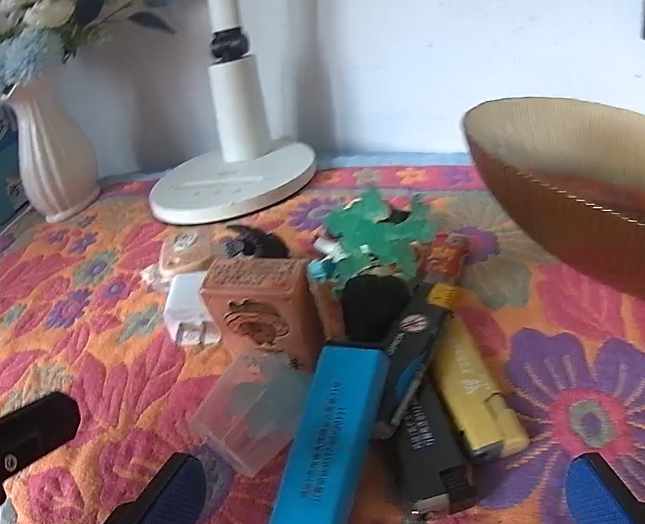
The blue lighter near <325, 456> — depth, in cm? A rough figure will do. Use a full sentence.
The distance between the lens and the blue lighter near <325, 456> is 13 centimeters.
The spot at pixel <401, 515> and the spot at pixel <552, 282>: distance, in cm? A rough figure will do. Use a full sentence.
The distance of the spot at pixel <401, 515> from the spot at pixel <552, 282> is about 16 centimeters.
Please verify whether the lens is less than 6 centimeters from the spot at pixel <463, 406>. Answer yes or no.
no
